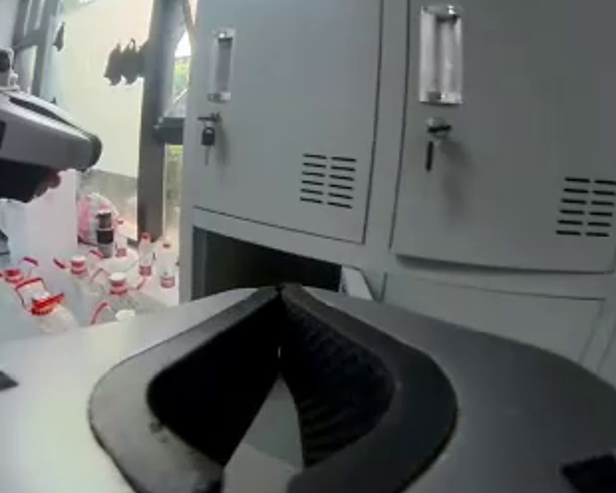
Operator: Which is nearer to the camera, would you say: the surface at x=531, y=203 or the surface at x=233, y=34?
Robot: the surface at x=531, y=203
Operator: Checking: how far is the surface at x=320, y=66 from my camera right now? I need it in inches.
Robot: 12.4 inches
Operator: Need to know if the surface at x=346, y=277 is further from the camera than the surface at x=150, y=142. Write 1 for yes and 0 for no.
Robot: 0
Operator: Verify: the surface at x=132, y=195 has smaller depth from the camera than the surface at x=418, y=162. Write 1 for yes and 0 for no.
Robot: 0
